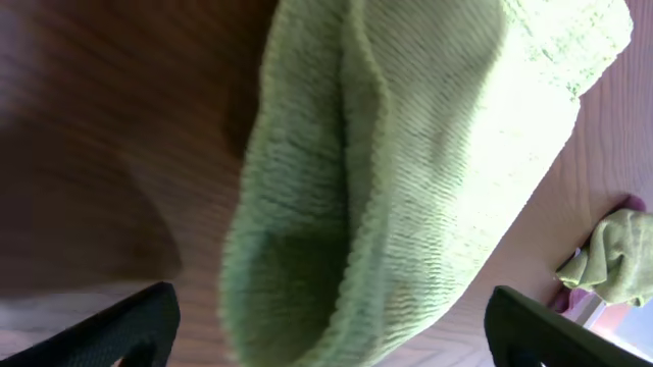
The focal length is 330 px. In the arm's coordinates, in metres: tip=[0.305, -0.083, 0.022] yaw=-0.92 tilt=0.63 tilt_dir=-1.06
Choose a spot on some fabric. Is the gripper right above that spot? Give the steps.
Fabric: pixel (422, 90)
Where the gripper would land: (269, 237)
Offset right in the image ≈ 0.050 m
Offset up in the image ≈ 0.050 m
Image right, in the arm's axes = (cos(yaw), sin(yaw)) = (cos(-0.92), sin(-0.92)) = (0.606, -0.796)
Image up, in the arm's axes = (-sin(yaw), cos(yaw)) = (0.796, 0.606)
Move = offset right × image right + offset up × image up = 0.050 × (0.606, -0.796) + 0.050 × (0.796, 0.606) = (0.070, -0.010) m
Goal = tip + move = (0.305, -0.083) + (0.070, -0.010) = (0.375, -0.093) m
Distance to move = √(0.070² + (-0.010)²) = 0.071 m
Lined up (within 0.02 m)? 0.071 ≥ 0.02, so no
